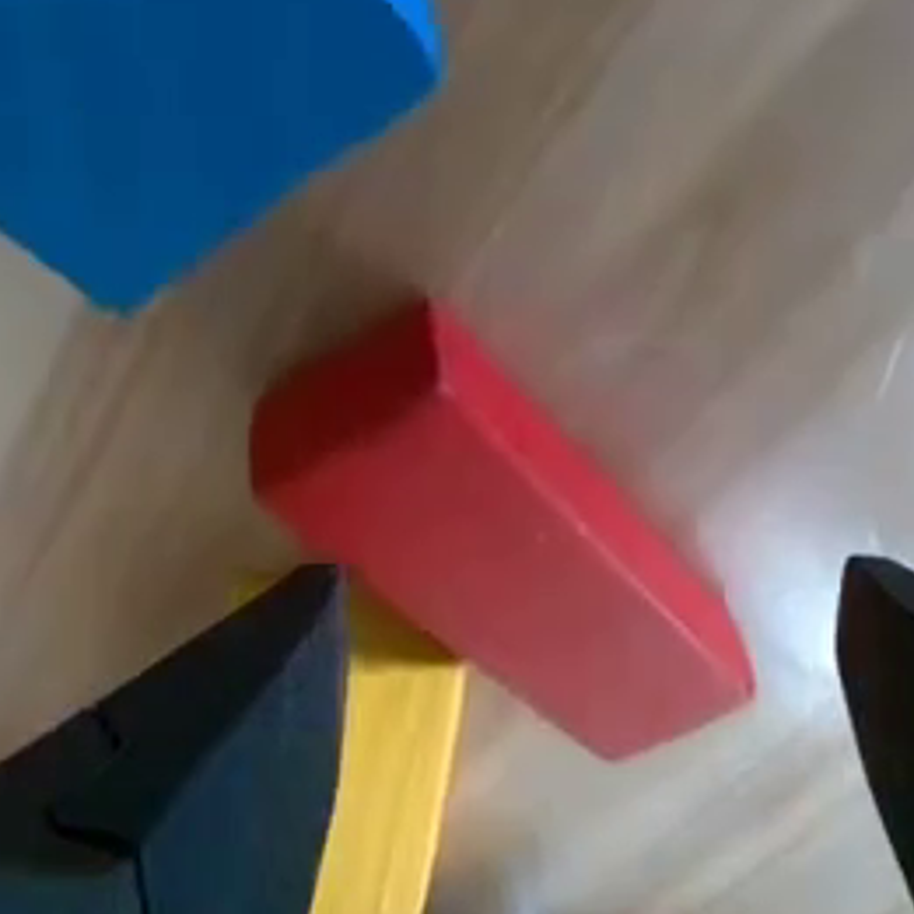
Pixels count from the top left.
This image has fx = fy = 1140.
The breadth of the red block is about 29 millimetres.
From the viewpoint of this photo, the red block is 125 millimetres away.
